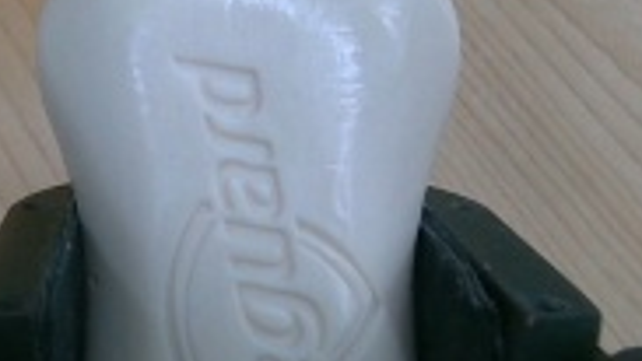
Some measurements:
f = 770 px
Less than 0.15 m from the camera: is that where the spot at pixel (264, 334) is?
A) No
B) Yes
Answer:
B
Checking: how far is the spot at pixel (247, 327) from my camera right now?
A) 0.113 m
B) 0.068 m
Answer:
B
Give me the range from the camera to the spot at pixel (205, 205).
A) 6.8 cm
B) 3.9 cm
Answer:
A
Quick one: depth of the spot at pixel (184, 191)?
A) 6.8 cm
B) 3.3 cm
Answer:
A
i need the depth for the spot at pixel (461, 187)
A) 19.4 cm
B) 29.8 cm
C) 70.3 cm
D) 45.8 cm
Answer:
A
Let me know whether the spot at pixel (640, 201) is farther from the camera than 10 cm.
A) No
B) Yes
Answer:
B
